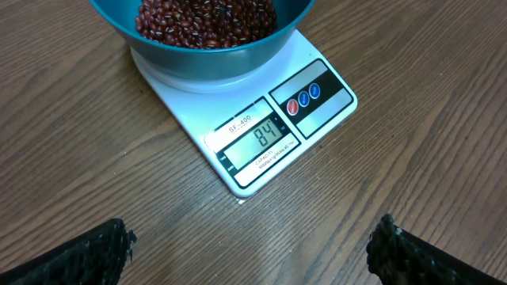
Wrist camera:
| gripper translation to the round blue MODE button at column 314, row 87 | Right by 6 centimetres, up by 1 centimetre, forward by 17 centimetres. |
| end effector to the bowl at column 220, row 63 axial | 10 centimetres. |
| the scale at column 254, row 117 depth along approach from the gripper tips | 15 centimetres. |
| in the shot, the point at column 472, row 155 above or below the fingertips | Above. |
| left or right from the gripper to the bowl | Left. |
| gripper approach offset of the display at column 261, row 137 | 13 centimetres. |
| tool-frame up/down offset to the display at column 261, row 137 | The up/down move of the end effector in its own frame that lines it up with the display at column 261, row 137 is 2 centimetres down. |
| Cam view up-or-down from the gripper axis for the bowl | Up. |
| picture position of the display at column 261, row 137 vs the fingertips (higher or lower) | Higher. |
